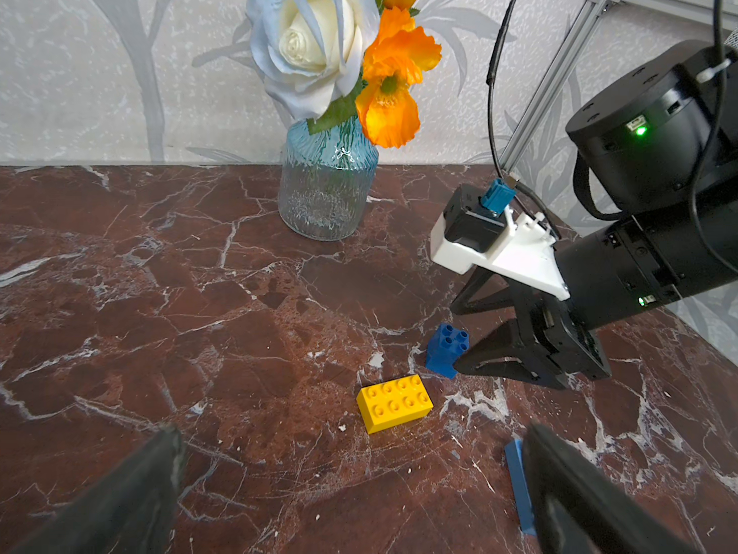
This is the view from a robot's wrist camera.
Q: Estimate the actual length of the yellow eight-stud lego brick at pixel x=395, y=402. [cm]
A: About 6.7 cm, I think.
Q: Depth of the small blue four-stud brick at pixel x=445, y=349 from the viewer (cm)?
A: Estimated at 34.5 cm.
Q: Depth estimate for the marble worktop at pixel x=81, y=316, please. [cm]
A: Around 31.0 cm.
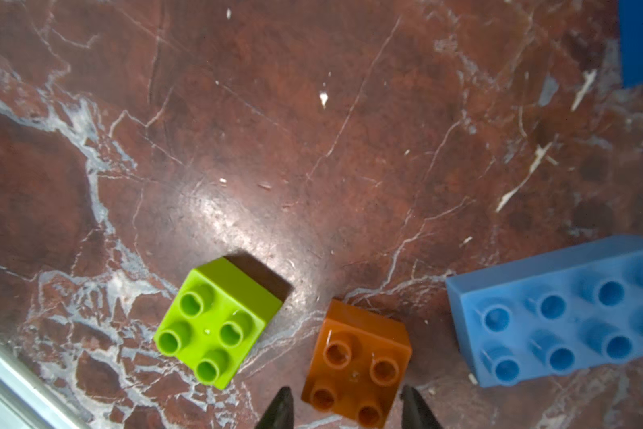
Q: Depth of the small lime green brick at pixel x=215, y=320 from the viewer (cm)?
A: Estimated at 9.6 cm.
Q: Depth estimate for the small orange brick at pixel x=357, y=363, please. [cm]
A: Around 9.2 cm.
